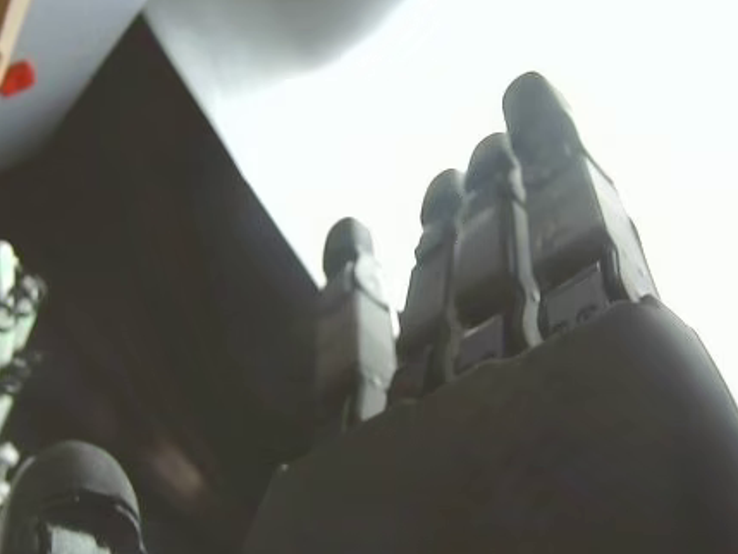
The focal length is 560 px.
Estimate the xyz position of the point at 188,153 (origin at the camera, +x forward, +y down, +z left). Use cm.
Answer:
(68.6, -14.6, 21.5)

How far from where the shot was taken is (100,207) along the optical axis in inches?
30.80

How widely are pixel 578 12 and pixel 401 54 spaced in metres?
0.150

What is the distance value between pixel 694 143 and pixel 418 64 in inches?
8.90

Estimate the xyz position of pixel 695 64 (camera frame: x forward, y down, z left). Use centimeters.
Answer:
(38.0, -14.2, -21.9)

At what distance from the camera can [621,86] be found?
1.366 feet

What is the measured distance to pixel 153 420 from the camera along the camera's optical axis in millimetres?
826

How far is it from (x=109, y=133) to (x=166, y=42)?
0.159 m

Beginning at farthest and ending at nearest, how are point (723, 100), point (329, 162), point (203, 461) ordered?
point (203, 461) → point (329, 162) → point (723, 100)

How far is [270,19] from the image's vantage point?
21.08 inches

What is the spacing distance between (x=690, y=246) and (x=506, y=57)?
21.3 centimetres

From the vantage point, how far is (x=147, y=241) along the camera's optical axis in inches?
30.91

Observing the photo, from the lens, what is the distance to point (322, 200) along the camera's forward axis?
0.656 metres

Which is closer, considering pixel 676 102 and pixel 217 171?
pixel 676 102

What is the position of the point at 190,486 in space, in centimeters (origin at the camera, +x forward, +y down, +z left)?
(83.8, 31.2, 26.6)

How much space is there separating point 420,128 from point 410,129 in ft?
0.036

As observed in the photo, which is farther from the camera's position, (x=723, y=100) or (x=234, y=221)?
(x=234, y=221)

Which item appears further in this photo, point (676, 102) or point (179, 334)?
point (179, 334)

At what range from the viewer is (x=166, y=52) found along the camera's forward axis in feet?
2.014

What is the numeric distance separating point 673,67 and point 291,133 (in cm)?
36.8

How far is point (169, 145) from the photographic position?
0.690m

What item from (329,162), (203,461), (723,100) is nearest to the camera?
(723,100)

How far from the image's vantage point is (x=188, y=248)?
0.753 metres
